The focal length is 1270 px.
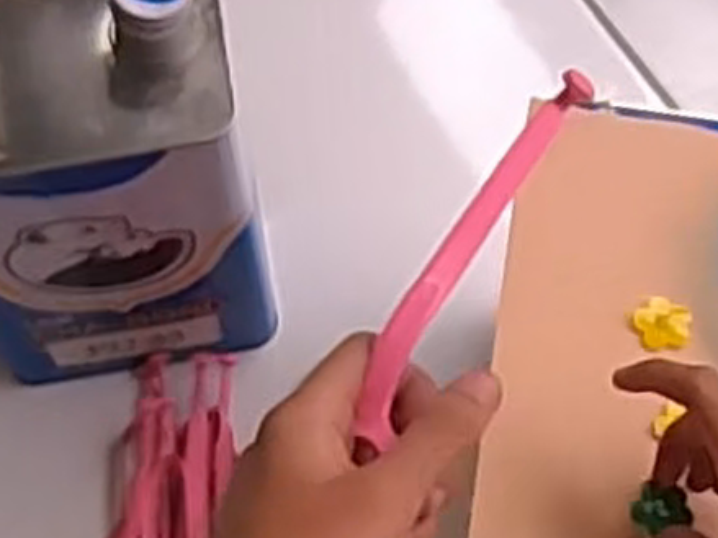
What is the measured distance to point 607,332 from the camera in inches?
20.66

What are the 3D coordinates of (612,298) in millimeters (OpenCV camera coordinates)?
(107, 12, 530)

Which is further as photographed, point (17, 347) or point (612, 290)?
point (17, 347)

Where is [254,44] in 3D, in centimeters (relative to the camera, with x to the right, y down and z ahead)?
(-7.5, -16.0, 91.2)

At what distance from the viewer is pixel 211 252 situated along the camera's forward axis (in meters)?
0.677

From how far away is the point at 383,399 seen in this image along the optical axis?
0.361 meters

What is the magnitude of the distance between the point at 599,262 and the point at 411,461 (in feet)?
0.766

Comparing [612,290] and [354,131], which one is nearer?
[612,290]

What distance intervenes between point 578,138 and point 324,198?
35.6 cm

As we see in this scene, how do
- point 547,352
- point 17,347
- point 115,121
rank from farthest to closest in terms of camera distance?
point 17,347 → point 115,121 → point 547,352

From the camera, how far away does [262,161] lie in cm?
89.3

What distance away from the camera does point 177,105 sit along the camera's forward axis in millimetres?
595

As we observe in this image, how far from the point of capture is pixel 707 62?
87.9 cm

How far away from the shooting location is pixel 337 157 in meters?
0.892

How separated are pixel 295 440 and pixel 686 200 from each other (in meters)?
0.270

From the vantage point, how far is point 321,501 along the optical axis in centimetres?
31.8

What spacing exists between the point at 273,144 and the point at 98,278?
0.251 metres

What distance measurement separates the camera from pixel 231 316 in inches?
29.32

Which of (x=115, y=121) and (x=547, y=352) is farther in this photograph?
(x=115, y=121)

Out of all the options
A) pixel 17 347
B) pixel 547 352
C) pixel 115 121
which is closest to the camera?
pixel 547 352

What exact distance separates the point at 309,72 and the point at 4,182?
361 mm

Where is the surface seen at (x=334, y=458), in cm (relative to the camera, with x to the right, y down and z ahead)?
(-0.6, 5.0, 33.0)

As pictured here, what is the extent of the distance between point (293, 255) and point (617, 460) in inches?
16.10
